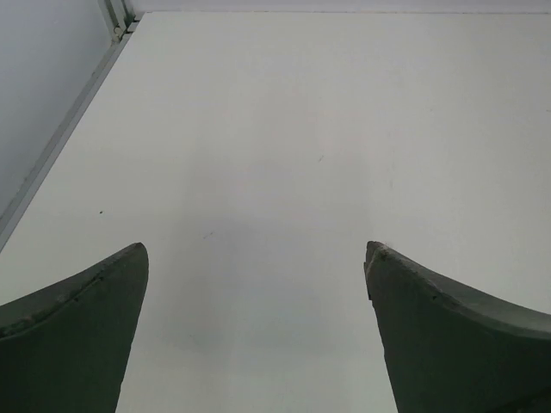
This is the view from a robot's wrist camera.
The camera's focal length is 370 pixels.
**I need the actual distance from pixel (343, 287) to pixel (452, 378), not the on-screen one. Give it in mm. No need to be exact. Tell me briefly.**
The distance separating pixel (343, 287) and pixel (452, 378) is roughly 168 millimeters.

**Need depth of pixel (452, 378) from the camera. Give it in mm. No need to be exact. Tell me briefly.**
Pixel (452, 378) is at a depth of 85 millimeters.

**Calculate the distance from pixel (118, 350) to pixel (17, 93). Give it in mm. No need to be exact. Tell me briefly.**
Measured in 3D, the distance from pixel (118, 350) to pixel (17, 93) is 340 millimeters.

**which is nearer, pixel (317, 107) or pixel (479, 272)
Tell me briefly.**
Of pixel (317, 107) and pixel (479, 272), the lower depth value goes to pixel (479, 272).

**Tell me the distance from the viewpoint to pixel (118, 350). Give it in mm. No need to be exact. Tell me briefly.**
Pixel (118, 350) appears at a camera distance of 116 millimeters.

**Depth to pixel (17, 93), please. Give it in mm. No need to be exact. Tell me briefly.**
The z-distance from the camera to pixel (17, 93) is 344 millimeters.

